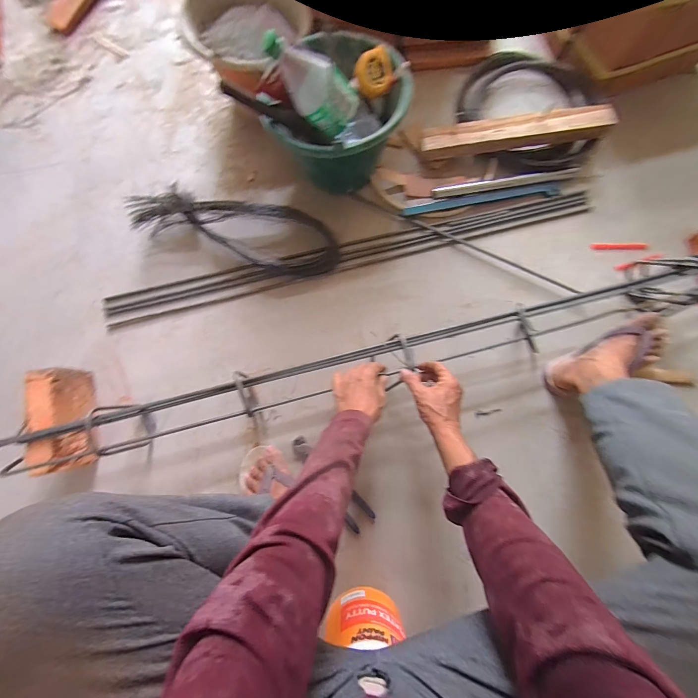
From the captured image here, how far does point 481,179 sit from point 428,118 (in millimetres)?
216

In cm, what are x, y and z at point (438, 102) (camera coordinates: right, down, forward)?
(22.9, -62.7, 76.3)

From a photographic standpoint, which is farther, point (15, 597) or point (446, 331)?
point (446, 331)

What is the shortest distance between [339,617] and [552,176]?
1.023 meters

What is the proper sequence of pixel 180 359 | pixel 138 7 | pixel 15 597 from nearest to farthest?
pixel 15 597 → pixel 180 359 → pixel 138 7

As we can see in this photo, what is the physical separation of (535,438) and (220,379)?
675 millimetres

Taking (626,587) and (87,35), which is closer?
(626,587)

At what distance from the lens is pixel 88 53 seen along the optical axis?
808 mm

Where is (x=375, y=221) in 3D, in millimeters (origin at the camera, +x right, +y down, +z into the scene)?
(62, -299, 706)

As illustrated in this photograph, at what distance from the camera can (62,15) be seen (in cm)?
82.0

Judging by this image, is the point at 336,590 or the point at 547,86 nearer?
the point at 336,590

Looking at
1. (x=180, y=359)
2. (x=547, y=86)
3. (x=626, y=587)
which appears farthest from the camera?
(x=547, y=86)

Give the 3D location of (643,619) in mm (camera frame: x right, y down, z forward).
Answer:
(269, 247, 274)

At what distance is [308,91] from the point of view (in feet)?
1.651

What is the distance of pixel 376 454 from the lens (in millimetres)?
635

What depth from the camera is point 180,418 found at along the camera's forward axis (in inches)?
24.93

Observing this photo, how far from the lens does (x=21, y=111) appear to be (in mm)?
784

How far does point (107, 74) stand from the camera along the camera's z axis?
2.626 feet

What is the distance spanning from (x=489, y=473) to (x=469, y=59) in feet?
3.187

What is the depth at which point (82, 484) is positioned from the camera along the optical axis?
0.614 metres

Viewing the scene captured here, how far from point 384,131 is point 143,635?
71.6cm

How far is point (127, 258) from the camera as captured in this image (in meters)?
0.690

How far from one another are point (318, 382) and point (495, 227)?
546mm
